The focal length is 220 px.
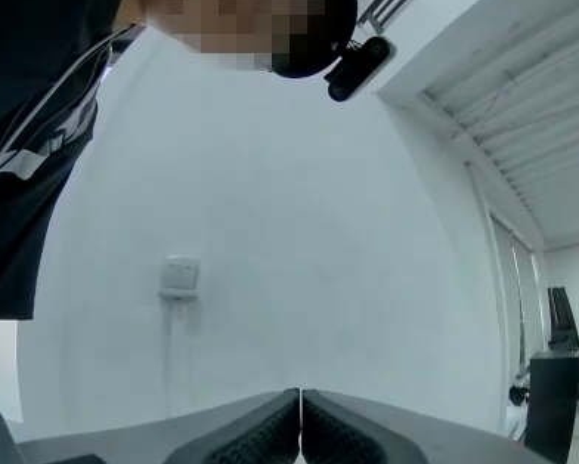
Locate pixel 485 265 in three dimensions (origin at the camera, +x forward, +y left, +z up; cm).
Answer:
(120.4, -133.4, -16.5)

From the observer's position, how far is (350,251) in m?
0.70

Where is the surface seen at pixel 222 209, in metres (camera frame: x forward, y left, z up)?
(0.582, 0.175, 0.063)

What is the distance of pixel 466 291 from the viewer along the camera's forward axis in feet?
3.19

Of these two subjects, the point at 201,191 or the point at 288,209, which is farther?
the point at 288,209

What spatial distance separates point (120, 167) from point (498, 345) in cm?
215.6

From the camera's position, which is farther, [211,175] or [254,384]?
[211,175]

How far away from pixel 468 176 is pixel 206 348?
2161 mm

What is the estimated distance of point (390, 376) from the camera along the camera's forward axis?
1.945 ft

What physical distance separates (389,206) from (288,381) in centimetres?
75.1

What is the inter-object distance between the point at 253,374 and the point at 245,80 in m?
0.98

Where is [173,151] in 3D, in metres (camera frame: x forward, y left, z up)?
(0.590, 0.319, 0.232)

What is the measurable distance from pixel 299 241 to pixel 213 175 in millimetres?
301

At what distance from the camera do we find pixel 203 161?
611mm

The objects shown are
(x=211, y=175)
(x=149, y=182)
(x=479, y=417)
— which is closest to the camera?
(x=149, y=182)

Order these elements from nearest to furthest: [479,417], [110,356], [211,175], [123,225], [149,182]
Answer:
[110,356] → [123,225] → [149,182] → [211,175] → [479,417]

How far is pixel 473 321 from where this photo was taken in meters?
0.93

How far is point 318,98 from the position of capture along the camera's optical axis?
936 mm

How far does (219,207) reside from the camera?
0.58 m

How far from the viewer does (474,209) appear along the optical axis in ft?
4.56

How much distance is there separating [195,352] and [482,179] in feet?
8.50

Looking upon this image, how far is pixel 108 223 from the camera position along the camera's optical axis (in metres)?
0.46

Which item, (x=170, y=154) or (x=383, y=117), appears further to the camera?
(x=383, y=117)
